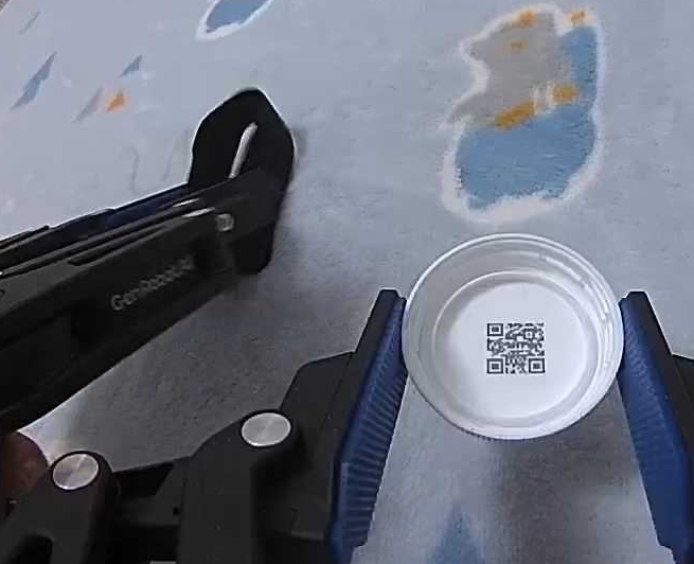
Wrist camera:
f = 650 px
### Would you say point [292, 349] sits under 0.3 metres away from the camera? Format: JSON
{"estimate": true}

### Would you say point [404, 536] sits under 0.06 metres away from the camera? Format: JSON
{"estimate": false}

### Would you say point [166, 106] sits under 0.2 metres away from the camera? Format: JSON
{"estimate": false}

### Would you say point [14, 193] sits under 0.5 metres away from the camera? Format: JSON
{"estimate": true}

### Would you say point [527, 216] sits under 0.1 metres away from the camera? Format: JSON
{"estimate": false}

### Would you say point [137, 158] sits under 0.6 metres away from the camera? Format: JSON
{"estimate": true}

